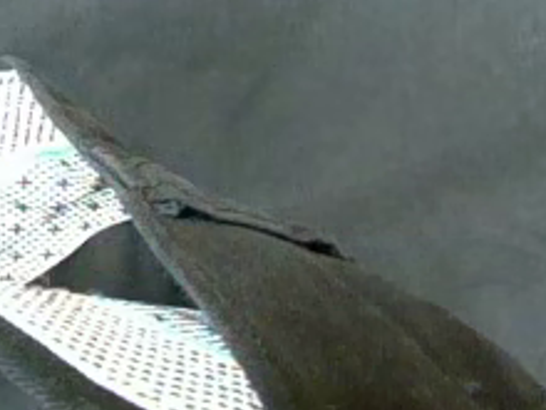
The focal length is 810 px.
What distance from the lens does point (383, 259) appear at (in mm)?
247

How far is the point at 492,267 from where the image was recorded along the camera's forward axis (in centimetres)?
25.6

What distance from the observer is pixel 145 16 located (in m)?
0.229

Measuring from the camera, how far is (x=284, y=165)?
0.786 feet

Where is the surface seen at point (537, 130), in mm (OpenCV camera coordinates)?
(86, -24, 258)

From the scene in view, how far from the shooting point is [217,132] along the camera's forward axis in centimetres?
23.5

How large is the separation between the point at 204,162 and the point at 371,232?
2.14 inches

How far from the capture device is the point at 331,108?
0.242m

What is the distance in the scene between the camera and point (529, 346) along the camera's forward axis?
0.854 feet

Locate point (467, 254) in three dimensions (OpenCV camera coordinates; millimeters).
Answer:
(63, 16, 254)

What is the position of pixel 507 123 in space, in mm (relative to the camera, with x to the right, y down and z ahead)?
(75, -26, 256)

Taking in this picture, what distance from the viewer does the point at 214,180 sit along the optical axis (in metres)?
0.235

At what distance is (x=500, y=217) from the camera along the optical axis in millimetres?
256
